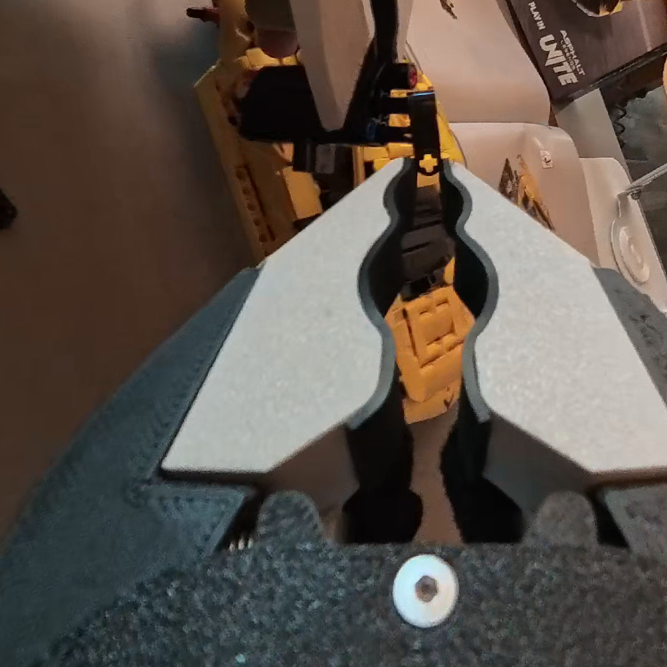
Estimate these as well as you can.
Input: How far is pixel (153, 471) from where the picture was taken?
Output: 7.4 centimeters
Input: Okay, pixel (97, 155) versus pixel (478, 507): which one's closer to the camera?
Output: pixel (97, 155)
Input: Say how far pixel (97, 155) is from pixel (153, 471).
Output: 19.3 centimeters
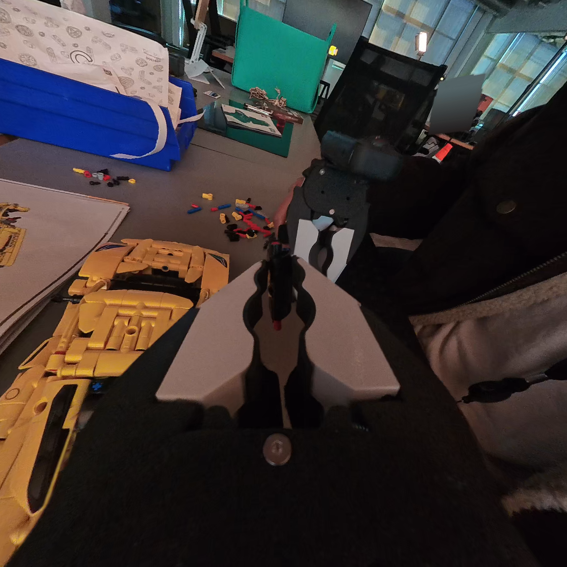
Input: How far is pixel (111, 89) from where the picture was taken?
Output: 37.8 centimeters
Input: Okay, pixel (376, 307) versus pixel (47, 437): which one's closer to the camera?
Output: pixel (47, 437)
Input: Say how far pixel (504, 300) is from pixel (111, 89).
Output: 61.5 centimeters
